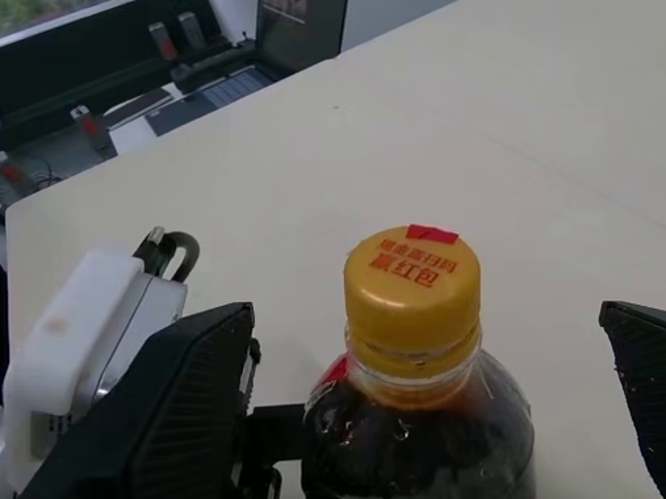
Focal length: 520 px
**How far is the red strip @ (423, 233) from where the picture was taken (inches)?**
4.3

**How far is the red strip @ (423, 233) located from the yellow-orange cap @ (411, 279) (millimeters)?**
14

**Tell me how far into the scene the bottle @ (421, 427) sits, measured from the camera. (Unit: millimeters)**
118

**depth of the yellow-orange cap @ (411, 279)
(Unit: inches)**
3.9

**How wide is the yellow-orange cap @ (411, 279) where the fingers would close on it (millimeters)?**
26

